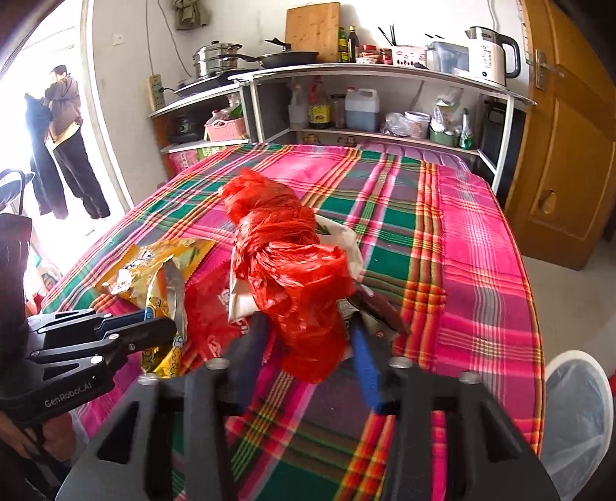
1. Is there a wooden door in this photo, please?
Yes, there is a wooden door.
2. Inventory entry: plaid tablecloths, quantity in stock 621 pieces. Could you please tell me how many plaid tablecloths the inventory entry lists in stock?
The entry lists 621 pieces in stock.
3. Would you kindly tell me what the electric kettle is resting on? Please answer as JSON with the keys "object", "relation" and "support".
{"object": "electric kettle", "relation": "on", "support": "shelf"}
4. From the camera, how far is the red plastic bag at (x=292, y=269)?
0.095 meters
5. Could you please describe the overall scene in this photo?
A table covered with a colourful plaid cloth stands in a room, with a red plastic bag and some shiny packets on or above it. Behind it, metal shelves hold kitchen items such as pots, a pan, bottles and a kettle. Black gripper parts are visible in the foreground, and there is a wooden door on the right.
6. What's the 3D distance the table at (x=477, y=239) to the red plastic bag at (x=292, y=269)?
0.224 meters
